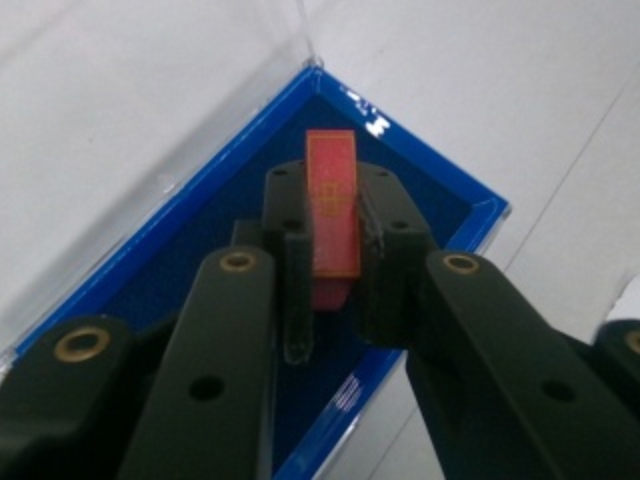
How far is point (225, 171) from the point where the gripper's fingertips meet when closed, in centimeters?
4.4

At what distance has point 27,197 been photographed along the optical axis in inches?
5.63

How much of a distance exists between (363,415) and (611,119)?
152 mm

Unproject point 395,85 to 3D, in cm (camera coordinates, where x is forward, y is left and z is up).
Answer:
(17.4, -2.9, 6.1)

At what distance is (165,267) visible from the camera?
126 millimetres

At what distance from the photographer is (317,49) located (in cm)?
17.6

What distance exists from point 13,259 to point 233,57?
10.8cm

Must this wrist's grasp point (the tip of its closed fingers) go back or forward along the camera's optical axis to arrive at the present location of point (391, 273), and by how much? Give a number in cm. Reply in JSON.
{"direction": "back", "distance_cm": 2.2}

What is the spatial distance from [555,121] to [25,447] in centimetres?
19.4

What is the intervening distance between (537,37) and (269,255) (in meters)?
0.174

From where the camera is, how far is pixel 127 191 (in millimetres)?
148

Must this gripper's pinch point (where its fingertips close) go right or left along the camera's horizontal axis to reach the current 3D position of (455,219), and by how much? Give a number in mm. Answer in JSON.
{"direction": "right", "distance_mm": 44}

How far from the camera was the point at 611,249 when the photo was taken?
0.525 feet

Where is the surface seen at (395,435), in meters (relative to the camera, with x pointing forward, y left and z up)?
(0.132, -0.022, -0.059)

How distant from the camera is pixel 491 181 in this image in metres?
0.164

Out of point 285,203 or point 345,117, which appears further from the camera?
point 345,117

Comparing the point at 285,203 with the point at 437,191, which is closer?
the point at 285,203

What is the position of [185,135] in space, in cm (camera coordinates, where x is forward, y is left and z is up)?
(15.7, 5.0, 3.9)

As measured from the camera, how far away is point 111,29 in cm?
16.8

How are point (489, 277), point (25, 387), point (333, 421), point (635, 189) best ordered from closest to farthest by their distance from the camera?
point (25, 387) → point (489, 277) → point (333, 421) → point (635, 189)

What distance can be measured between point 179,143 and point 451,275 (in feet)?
0.379

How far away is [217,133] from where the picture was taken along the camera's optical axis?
158 mm

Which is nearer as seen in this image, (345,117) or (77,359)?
(77,359)

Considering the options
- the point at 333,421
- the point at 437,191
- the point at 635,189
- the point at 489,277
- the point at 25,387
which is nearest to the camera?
the point at 25,387

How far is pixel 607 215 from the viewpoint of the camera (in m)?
0.164

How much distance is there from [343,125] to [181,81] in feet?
0.220

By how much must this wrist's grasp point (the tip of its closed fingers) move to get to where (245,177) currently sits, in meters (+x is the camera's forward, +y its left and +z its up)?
(0.031, 0.023, 0.016)
